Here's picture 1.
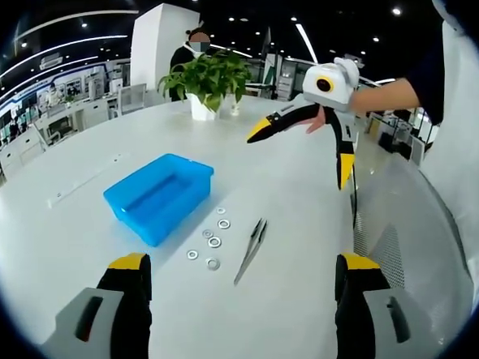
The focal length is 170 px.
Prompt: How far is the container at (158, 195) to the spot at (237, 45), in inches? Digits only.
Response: 223.6

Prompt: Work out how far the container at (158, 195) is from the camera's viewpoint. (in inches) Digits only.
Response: 11.7

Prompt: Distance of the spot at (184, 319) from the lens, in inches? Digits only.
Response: 5.3

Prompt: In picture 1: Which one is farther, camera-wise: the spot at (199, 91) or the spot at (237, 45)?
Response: spot at (237, 45)

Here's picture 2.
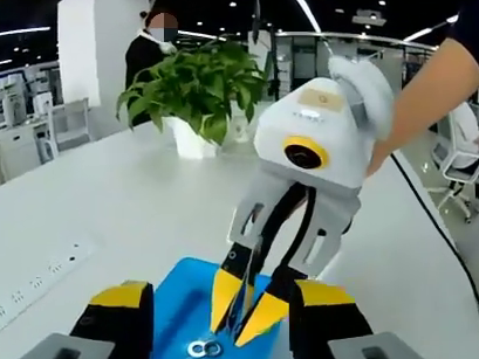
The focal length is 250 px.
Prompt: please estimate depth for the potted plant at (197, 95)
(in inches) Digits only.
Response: 21.7

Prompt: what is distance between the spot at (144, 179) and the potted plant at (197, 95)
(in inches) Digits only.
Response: 9.4

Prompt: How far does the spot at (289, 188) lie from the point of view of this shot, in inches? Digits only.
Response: 7.0

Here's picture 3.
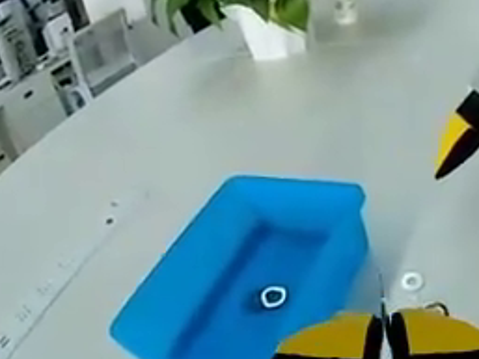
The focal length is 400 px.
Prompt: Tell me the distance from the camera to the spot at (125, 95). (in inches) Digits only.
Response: 36.4

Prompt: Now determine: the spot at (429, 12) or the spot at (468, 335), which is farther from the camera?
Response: spot at (429, 12)

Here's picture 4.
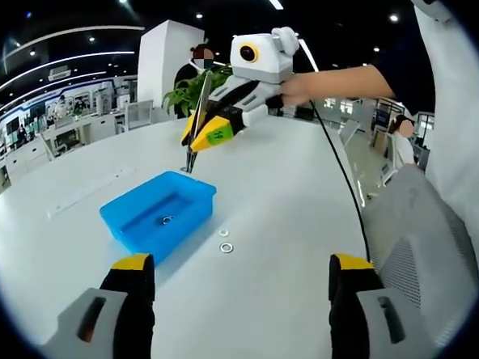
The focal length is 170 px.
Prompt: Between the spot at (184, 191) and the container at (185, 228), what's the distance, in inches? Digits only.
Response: 3.9

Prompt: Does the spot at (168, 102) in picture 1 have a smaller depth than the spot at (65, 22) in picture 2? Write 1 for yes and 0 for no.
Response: 1

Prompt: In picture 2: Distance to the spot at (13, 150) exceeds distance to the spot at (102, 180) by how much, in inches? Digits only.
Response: 38.7

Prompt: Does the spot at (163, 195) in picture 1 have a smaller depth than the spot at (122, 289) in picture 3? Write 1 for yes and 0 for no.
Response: 1

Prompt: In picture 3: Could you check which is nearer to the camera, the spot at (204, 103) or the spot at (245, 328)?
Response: spot at (245, 328)

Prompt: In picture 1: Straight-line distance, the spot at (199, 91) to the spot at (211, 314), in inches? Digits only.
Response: 26.1

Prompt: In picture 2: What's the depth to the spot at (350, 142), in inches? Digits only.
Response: 4.7

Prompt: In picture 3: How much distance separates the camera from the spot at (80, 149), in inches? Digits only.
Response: 28.4

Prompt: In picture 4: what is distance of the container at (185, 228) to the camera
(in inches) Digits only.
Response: 9.1

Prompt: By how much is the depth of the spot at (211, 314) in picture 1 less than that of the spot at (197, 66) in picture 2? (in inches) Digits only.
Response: 16.3

